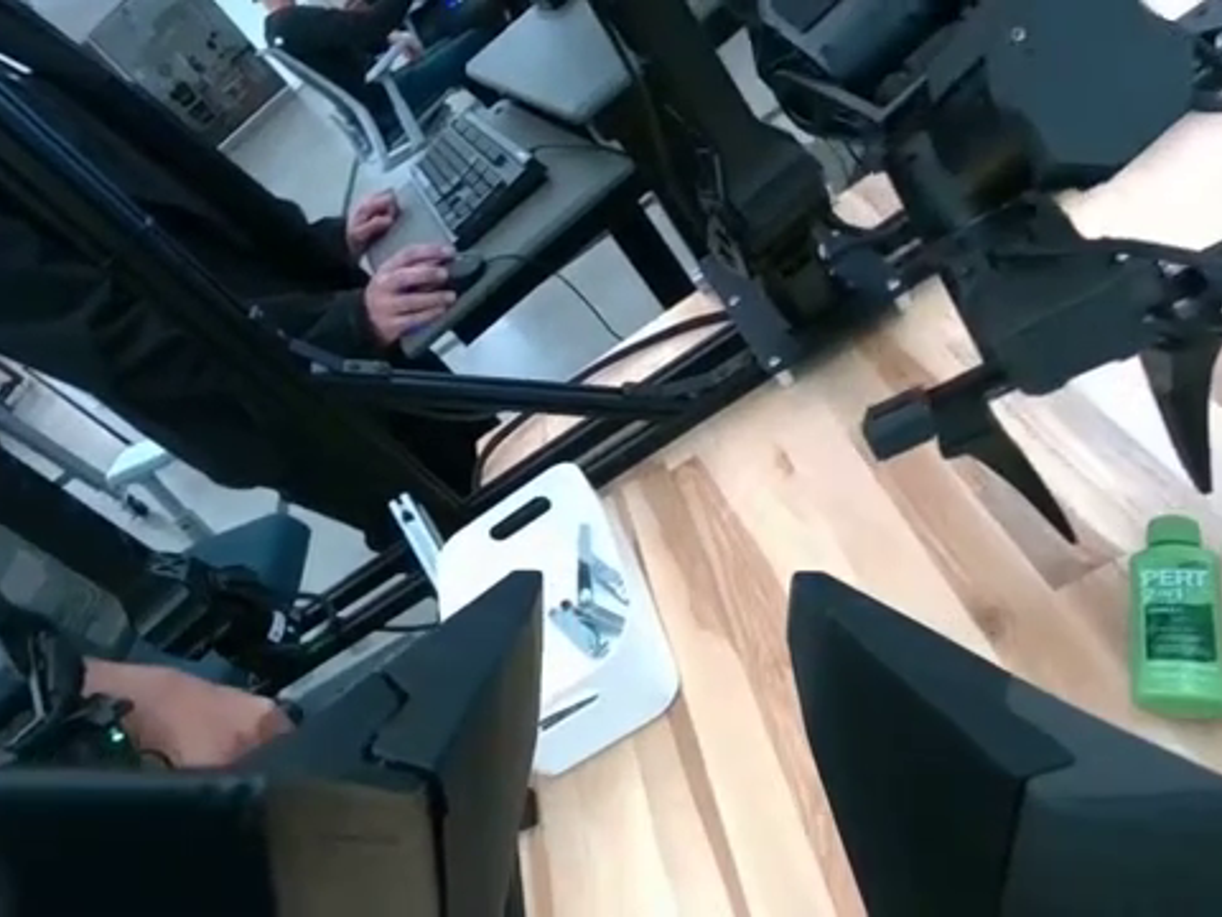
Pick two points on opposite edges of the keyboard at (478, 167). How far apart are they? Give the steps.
Real size ≈ 14.7 cm
Edges: (433, 207), (510, 140)
Apparent size = √((510 − 433)² + (207 − 140)²) = 102 px
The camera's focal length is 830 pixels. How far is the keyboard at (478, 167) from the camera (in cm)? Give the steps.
Depth = focal length × real size ÷ apparent size = 830 × 14.7 ÷ 102 = 119.6 cm
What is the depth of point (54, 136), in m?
0.496
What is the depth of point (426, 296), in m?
0.989
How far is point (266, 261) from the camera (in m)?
1.166
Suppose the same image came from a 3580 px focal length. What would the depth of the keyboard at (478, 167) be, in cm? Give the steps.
Depth = focal length × real size ÷ apparent size = 3580 × 14.7 ÷ 102 = 515.9 cm
